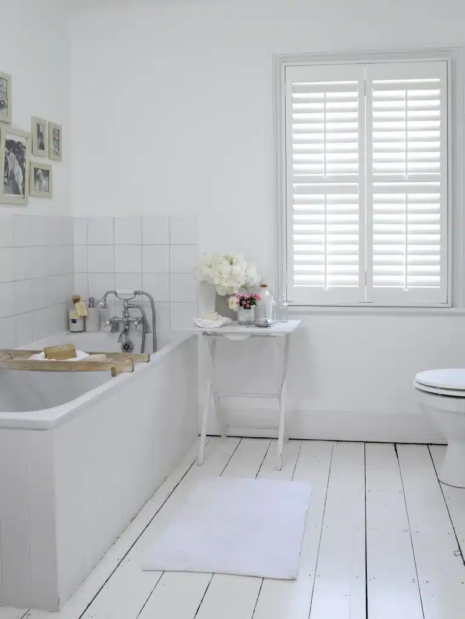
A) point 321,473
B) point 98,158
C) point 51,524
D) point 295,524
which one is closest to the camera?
point 51,524

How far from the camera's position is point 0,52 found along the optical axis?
3.29 meters

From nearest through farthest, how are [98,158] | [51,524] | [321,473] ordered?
[51,524] → [321,473] → [98,158]

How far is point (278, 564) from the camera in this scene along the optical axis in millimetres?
2521

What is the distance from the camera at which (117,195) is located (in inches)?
163

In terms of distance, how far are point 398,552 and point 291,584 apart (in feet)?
1.53

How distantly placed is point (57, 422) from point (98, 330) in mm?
1912

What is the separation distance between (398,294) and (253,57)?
4.99 feet

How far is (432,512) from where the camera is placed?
2.99 metres

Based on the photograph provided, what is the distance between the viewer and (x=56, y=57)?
3922 mm

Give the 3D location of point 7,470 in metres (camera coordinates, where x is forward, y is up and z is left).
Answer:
(2.24, -0.50, 0.70)

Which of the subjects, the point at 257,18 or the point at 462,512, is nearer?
the point at 462,512

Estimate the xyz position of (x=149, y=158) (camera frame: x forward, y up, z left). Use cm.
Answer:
(408, 85, 47)

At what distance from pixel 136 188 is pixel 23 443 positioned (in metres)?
2.18

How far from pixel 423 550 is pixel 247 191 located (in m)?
2.16

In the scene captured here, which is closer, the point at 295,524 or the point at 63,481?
the point at 63,481

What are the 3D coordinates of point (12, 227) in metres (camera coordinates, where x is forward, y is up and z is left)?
(3.42, 0.39, 1.05)

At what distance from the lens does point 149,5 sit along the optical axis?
3984 millimetres

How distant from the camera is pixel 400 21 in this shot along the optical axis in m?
3.80

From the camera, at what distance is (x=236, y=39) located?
13.0 feet

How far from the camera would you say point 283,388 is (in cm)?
381

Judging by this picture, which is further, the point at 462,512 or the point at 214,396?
the point at 214,396

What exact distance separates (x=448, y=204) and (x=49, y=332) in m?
2.25
